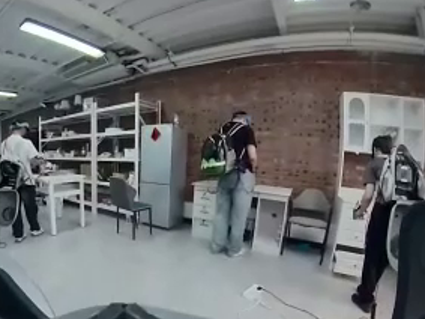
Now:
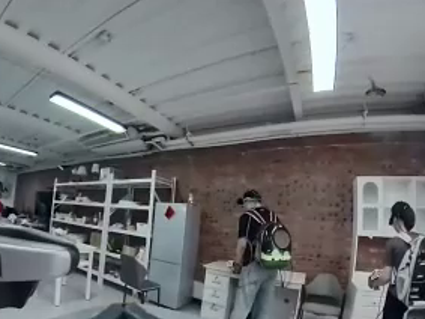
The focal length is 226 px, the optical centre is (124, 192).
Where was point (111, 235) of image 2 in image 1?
[100, 164]
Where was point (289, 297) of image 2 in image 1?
[276, 211]
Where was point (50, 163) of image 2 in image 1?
[32, 103]
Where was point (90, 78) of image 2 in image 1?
[61, 2]
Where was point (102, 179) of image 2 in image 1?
[86, 110]
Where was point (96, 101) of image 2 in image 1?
[71, 26]
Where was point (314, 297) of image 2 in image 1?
[301, 210]
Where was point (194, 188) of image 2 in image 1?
[180, 110]
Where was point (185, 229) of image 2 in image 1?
[172, 150]
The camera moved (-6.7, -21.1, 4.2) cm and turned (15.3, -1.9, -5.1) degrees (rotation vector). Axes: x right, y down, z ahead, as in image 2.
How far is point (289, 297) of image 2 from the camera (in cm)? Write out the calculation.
Same point in image 1: (276, 211)
Lens distortion: too large to triangulate
Depth by eye: about 232.6 cm
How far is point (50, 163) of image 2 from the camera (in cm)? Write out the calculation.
Same point in image 1: (32, 103)
Lens distortion: too large to triangulate
Depth by eye: about 641.2 cm
